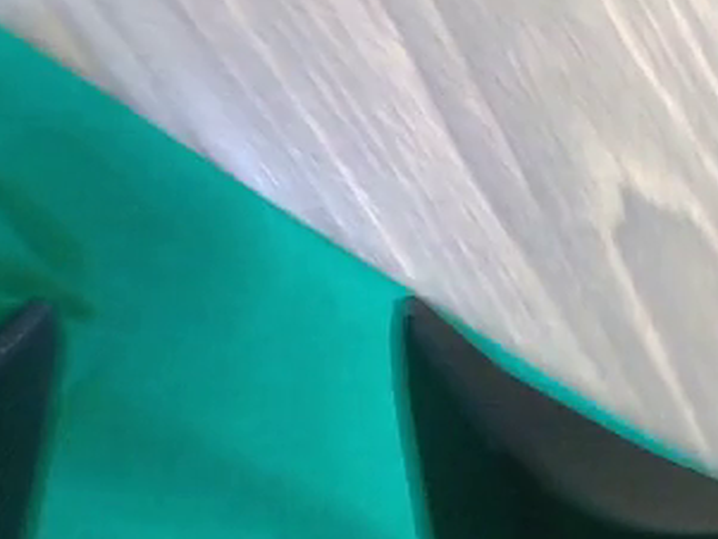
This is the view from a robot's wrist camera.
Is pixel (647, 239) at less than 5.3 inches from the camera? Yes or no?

no

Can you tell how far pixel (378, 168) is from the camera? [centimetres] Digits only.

20.2

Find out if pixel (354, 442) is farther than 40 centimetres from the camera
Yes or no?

no

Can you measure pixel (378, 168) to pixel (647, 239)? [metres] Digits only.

0.077

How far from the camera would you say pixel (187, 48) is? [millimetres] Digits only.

178

